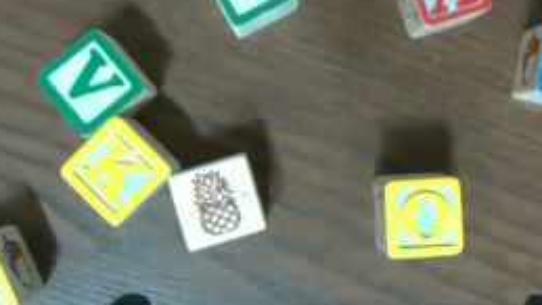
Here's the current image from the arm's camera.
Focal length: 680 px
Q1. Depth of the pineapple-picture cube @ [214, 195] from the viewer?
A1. 10.0 inches or so.

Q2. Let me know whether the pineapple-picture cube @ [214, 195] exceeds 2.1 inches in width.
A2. No

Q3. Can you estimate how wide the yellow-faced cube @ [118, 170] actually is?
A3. I'd put it at 1.3 inches.

